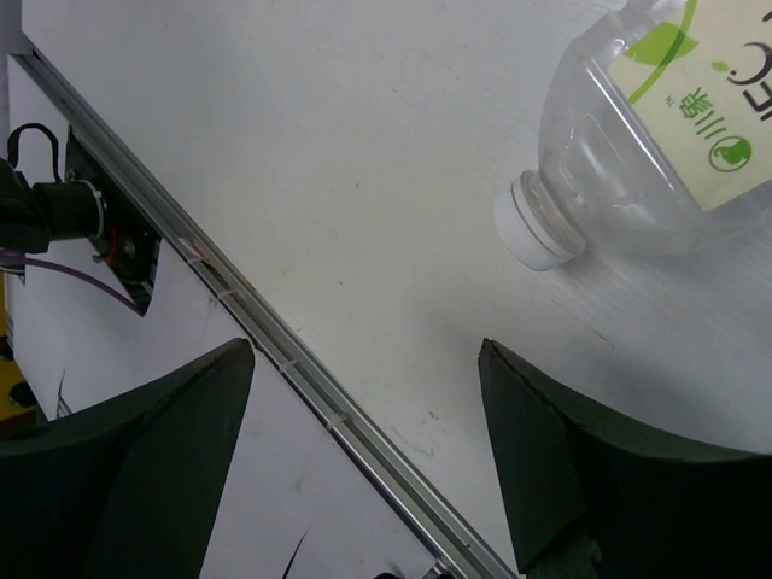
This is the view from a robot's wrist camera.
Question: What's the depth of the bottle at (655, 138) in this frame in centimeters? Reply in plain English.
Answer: The bottle at (655, 138) lies at roughly 13.4 cm from the camera.

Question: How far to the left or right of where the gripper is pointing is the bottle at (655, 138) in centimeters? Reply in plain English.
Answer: With respect to the gripper tips, the lateral displacement of the bottle at (655, 138) is 8.3 cm right.

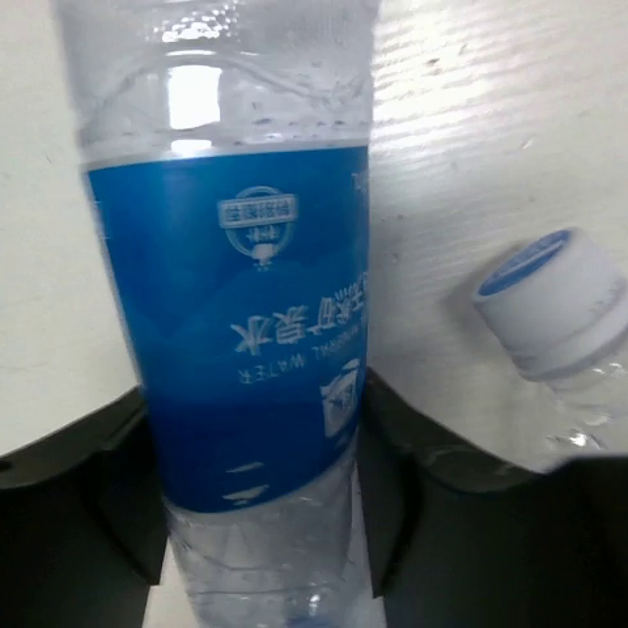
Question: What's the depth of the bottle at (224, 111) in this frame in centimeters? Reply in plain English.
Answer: The bottle at (224, 111) lies at roughly 8.5 cm from the camera.

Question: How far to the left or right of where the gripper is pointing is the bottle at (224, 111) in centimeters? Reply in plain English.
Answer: With respect to the gripper tips, the lateral displacement of the bottle at (224, 111) is 0.5 cm left.

